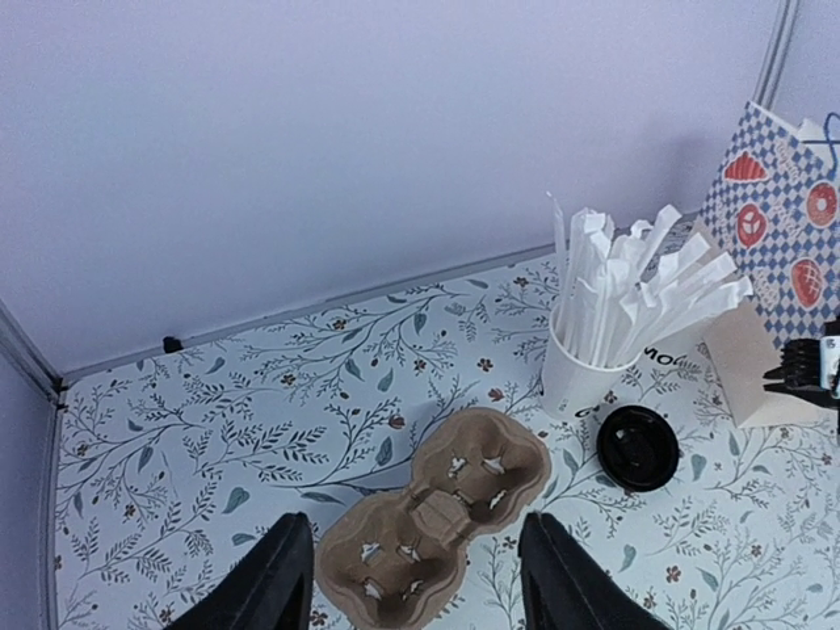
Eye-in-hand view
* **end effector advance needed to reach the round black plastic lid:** 24.2 centimeters
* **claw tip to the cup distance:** 30.9 centimeters
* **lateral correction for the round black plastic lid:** right
